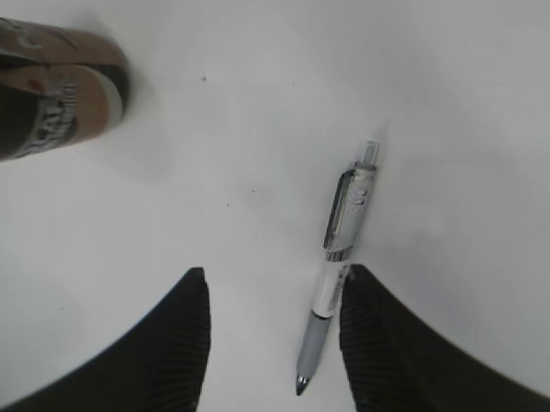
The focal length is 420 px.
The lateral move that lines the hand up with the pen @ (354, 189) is 42 mm right.
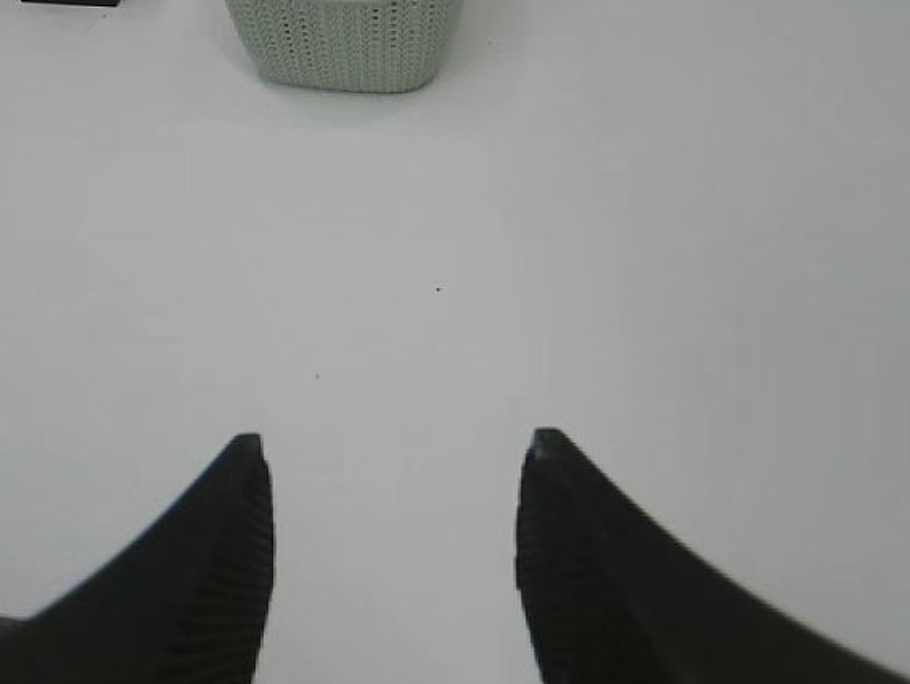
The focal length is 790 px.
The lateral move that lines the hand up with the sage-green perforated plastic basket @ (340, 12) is 22 mm left.
